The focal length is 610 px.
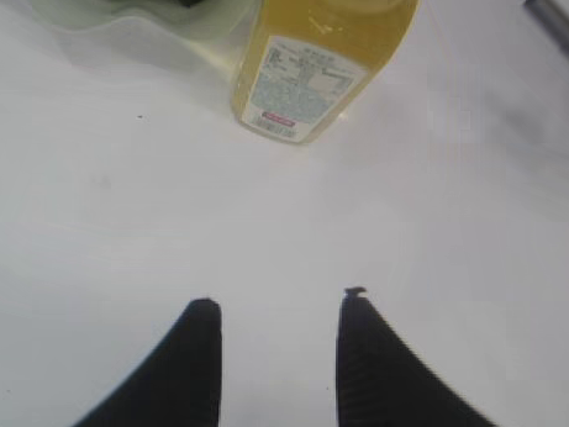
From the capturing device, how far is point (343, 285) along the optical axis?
35.3cm

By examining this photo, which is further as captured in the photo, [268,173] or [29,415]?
[268,173]

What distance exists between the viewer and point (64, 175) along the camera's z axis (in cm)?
32.8

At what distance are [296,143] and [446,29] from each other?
131 mm

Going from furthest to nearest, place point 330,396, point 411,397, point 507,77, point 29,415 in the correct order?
point 507,77 → point 330,396 → point 29,415 → point 411,397

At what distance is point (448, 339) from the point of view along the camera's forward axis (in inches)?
14.24

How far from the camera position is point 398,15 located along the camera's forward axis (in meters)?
0.230

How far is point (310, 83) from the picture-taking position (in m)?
0.266

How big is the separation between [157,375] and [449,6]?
0.367m

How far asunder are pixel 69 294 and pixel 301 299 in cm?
12.6

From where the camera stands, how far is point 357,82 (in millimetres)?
256

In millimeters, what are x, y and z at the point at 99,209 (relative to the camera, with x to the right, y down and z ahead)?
(-101, -2, 330)

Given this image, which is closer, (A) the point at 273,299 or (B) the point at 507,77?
(A) the point at 273,299

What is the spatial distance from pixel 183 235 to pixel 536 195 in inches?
8.73

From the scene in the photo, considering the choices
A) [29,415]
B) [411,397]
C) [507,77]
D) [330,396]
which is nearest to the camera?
[411,397]

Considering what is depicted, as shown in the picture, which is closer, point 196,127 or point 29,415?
point 29,415

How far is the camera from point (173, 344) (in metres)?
0.098

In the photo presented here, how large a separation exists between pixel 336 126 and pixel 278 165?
4.4 cm

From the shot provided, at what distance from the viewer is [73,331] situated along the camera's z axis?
1.044 feet

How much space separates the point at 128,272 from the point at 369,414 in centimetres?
25.6

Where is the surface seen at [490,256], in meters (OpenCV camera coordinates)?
(0.125, 0.026, 0.375)

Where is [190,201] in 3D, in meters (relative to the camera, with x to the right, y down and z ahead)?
(-0.053, -0.007, 0.341)

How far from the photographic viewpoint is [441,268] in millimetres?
367
